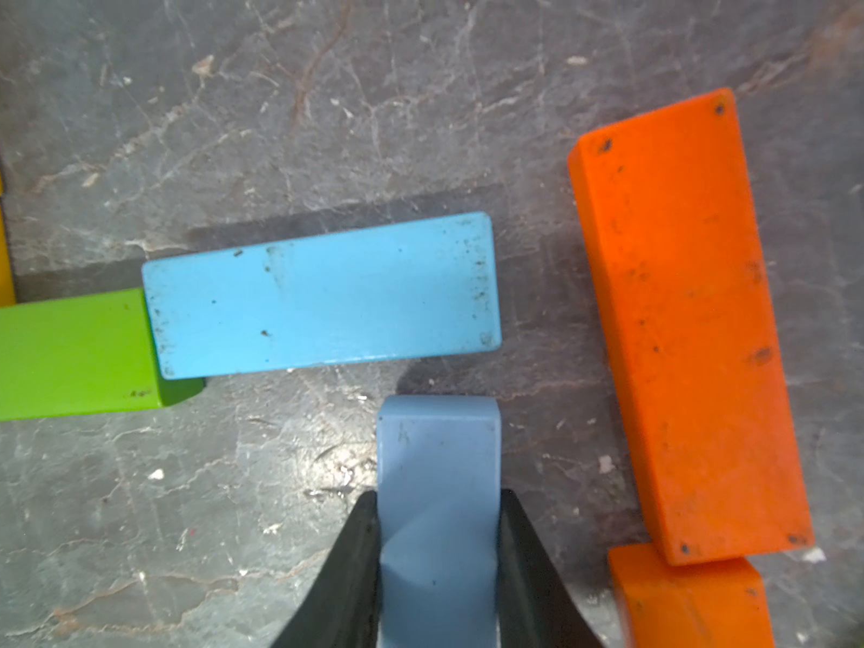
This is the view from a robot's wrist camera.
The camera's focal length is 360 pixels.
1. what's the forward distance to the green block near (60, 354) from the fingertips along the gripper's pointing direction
0.019 m.
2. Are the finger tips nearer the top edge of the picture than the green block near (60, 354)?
No.
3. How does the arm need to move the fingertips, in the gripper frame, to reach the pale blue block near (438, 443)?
0.001 m left, 0.025 m up and 0.000 m forward.
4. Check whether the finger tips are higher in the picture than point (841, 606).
Yes.
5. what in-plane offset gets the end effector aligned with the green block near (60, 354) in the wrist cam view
0.103 m left and 0.036 m up.
